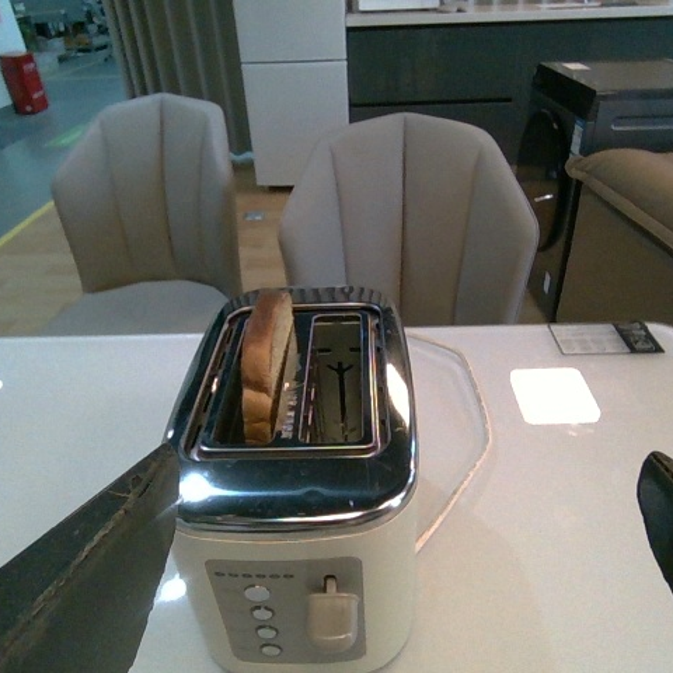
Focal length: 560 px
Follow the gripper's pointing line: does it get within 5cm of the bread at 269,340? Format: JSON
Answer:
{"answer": false}
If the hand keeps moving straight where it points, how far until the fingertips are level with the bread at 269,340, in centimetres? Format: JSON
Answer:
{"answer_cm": 23.6}
